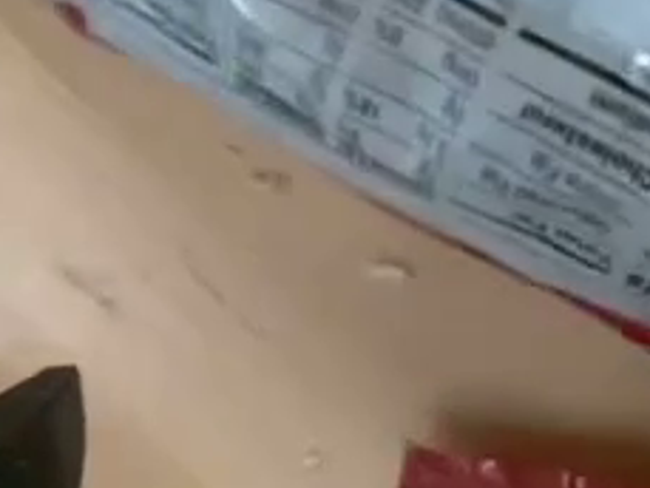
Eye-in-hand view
Tell me whether pixel (634, 69) is closer to the camera than pixel (251, 486).
(A) No (B) Yes
Answer: (B) Yes
camera distance: pixel (447, 446) less than pixel (92, 140)?
(A) Yes (B) No
Answer: (A) Yes
How far apart, point to point, are pixel (634, 69) and pixel (251, 486)?
(A) 44.8 centimeters (B) 22.9 centimeters (C) 11.7 centimeters
Answer: (C) 11.7 centimeters
